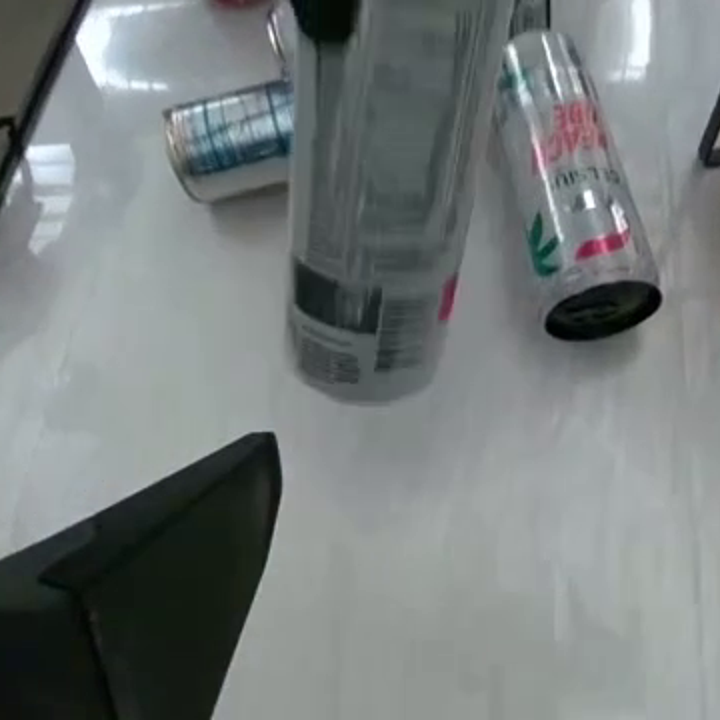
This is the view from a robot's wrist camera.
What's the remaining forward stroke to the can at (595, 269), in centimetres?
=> About 17.7 cm along the axis.
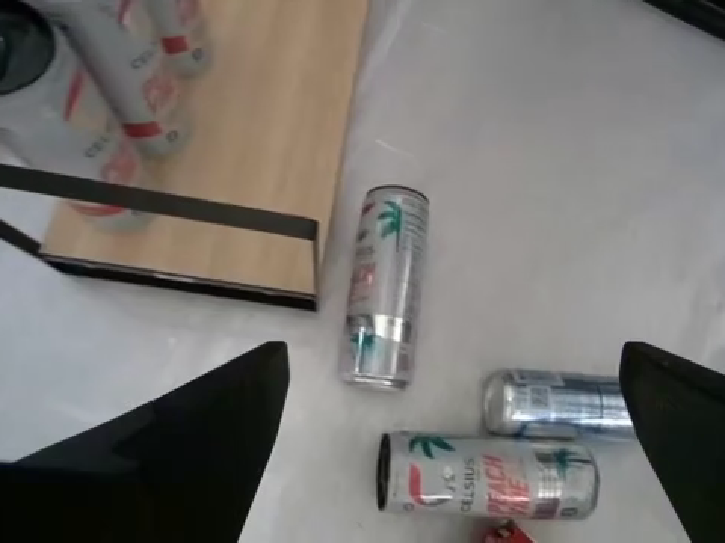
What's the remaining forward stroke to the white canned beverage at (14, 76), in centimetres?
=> About 13.5 cm along the axis.
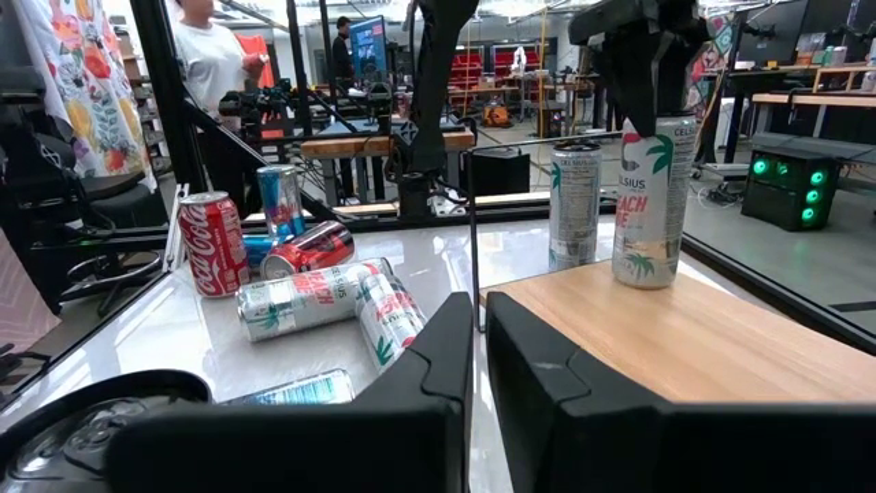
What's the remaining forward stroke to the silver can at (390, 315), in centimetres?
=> About 22.4 cm along the axis.
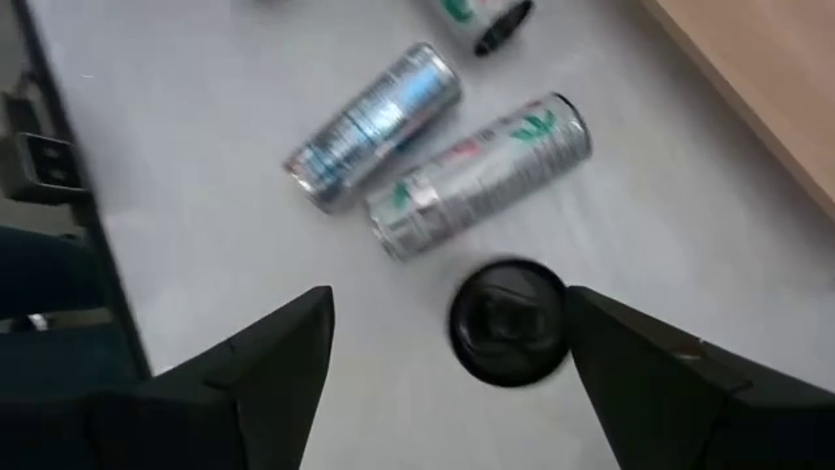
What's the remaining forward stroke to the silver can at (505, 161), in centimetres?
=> About 18.2 cm along the axis.
